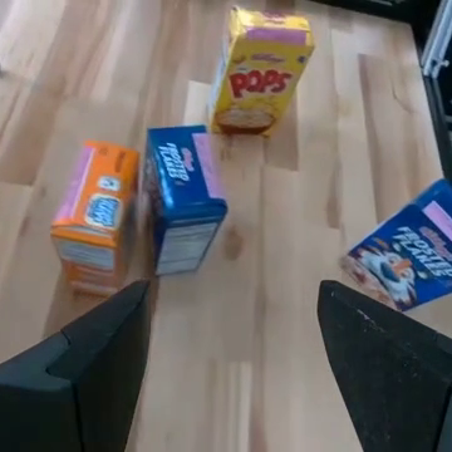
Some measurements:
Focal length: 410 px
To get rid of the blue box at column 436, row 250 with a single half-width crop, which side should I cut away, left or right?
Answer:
right
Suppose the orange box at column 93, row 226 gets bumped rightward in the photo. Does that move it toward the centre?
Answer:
yes
